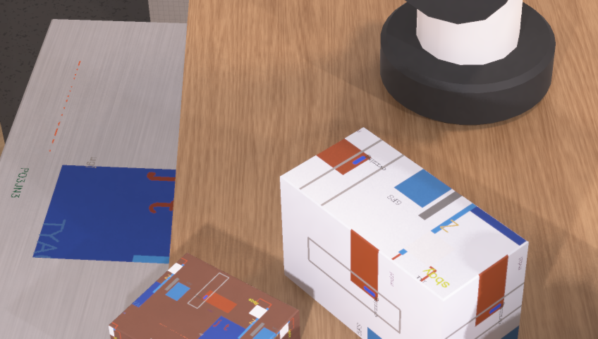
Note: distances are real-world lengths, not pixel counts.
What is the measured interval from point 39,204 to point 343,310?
222 mm

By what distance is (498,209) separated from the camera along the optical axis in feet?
2.96

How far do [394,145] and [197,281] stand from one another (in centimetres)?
19.5

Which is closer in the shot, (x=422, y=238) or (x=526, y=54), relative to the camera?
(x=422, y=238)

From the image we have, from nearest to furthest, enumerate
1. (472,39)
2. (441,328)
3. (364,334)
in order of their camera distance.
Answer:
(441,328) → (364,334) → (472,39)

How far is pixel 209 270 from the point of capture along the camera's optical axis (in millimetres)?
830

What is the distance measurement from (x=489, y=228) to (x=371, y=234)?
0.212 ft

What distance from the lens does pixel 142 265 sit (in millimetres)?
874

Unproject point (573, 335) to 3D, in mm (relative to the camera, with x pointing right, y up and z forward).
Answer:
(159, -96, 822)

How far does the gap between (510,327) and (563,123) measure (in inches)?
8.25

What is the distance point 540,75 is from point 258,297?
0.27 meters

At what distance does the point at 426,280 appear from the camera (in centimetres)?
74.5

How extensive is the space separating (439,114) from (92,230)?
24.6cm

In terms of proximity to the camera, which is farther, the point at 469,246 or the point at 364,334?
the point at 364,334

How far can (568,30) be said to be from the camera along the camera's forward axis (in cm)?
104.3

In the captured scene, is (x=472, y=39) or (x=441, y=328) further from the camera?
(x=472, y=39)

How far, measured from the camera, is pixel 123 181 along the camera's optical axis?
3.060 ft

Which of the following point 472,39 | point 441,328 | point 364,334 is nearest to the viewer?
point 441,328

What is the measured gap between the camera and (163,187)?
927mm

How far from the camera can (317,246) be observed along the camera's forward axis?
81.4 centimetres

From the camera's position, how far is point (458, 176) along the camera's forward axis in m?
0.93

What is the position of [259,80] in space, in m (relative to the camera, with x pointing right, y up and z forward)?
(-0.028, 0.063, 1.008)

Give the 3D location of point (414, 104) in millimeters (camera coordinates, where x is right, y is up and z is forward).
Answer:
(78, 44, 967)
